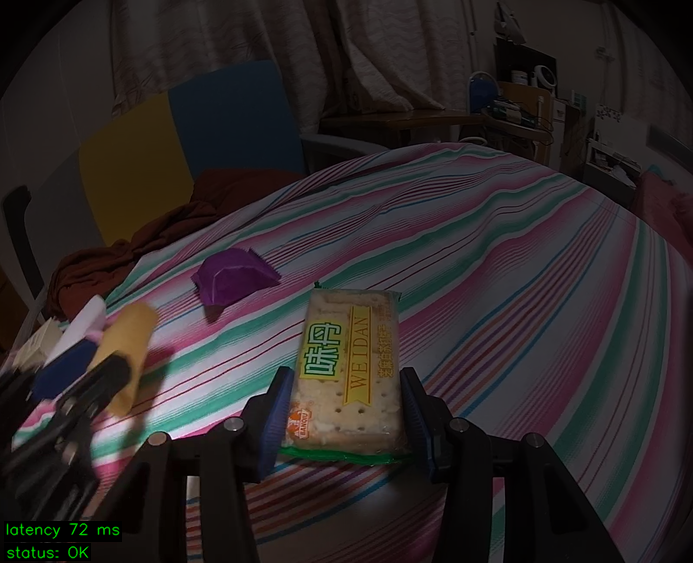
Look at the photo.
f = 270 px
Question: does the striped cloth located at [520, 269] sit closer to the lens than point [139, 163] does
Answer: yes

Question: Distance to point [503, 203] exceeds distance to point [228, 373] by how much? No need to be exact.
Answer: 0.10 m

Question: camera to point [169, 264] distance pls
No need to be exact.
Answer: 0.25 m

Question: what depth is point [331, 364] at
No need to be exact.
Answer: 0.12 m

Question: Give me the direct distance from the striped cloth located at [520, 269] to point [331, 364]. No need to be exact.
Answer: 0.16 m

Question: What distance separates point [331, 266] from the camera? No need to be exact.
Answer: 0.21 m

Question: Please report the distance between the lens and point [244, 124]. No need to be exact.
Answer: 0.67 m

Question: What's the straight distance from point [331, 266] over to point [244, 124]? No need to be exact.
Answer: 0.78 m

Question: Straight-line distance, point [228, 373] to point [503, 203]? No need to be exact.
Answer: 0.31 m

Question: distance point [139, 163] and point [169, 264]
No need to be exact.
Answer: 0.67 m

